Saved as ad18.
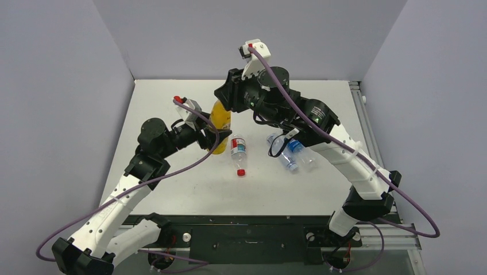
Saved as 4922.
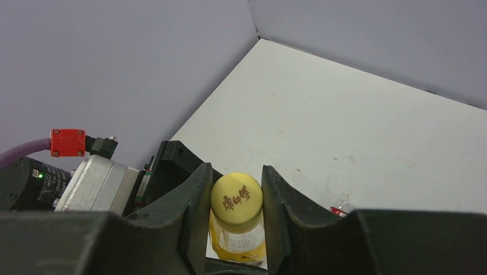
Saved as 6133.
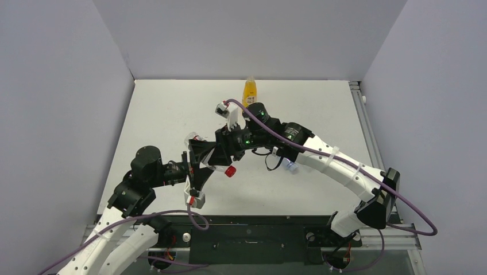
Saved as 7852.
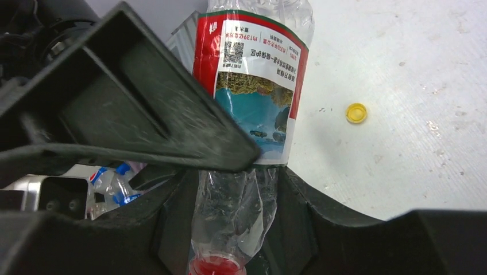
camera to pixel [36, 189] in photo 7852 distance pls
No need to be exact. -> 6 inches
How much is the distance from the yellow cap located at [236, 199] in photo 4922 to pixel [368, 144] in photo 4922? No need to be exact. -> 23 inches
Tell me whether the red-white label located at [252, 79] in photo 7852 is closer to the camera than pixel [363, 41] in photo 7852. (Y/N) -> Y
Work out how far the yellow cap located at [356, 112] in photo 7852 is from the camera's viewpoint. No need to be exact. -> 15 inches
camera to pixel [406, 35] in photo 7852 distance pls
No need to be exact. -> 14 inches
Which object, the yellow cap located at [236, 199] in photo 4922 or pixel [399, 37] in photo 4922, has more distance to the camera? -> pixel [399, 37] in photo 4922
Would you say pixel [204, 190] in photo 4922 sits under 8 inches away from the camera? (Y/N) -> Y
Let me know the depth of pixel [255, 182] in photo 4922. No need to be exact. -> 5 inches
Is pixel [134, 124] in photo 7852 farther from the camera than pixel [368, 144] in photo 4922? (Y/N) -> N
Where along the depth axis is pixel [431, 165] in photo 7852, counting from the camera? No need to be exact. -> 13 inches
